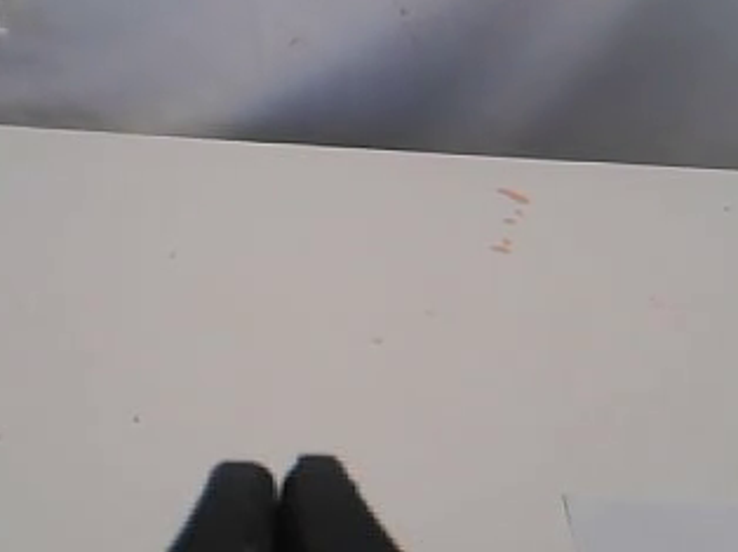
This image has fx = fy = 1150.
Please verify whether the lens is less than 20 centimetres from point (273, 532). yes
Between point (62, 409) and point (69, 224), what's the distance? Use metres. 0.165 metres
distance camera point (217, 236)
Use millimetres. 597 millimetres
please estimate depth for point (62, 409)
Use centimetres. 45.5 centimetres
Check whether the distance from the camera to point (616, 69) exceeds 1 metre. no
